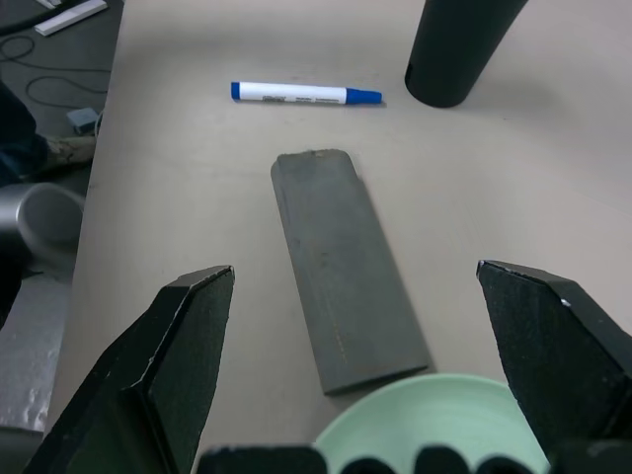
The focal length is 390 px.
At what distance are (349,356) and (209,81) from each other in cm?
24.4

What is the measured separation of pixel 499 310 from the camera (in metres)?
0.094

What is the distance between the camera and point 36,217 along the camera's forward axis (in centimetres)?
32.8

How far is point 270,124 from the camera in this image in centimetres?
30.0

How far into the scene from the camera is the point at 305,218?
0.254 meters

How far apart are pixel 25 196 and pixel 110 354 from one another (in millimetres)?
334

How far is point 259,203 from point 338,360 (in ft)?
0.375

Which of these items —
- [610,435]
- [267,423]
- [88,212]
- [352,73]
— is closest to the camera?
[610,435]

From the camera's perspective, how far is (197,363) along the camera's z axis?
77 mm

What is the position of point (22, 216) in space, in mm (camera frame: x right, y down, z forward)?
(-237, -19, 314)

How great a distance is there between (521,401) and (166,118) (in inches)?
11.42

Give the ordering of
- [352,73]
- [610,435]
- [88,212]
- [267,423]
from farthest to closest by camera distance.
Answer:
[352,73] → [88,212] → [267,423] → [610,435]

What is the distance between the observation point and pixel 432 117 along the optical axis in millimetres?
319

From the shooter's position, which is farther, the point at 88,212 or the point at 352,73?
the point at 352,73

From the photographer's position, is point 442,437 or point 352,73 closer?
point 442,437

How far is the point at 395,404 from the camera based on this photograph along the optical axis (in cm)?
19.8

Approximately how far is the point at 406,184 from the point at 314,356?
13.9cm

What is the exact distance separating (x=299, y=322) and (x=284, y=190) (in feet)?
0.301

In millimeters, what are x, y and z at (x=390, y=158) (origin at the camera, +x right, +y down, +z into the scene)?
(58, -60, 290)

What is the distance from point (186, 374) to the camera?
7.2 cm

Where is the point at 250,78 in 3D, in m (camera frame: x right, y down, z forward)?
(-0.052, -0.135, 0.324)

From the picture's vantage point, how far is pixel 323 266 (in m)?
0.239
